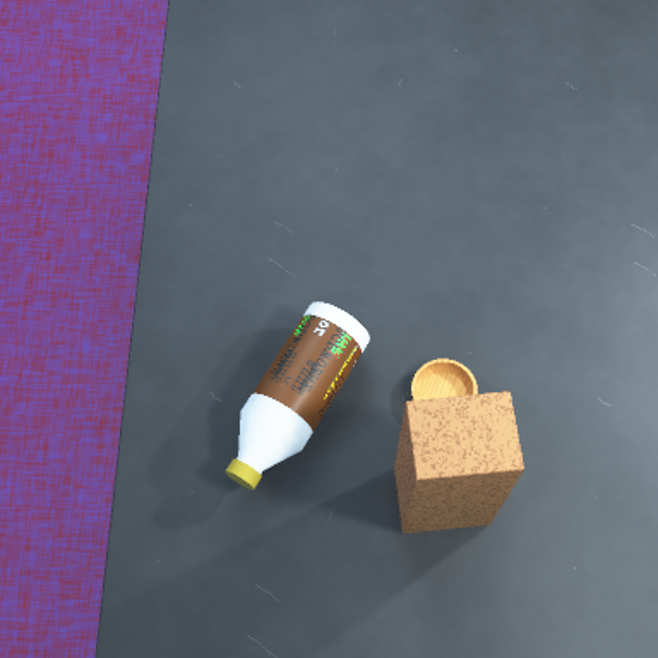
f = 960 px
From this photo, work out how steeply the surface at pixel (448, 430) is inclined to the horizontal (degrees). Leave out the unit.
0
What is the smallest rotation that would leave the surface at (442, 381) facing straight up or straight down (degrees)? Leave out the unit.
2
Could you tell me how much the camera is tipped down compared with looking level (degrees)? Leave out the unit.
66
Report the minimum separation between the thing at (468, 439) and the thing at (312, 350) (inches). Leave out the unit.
3.0
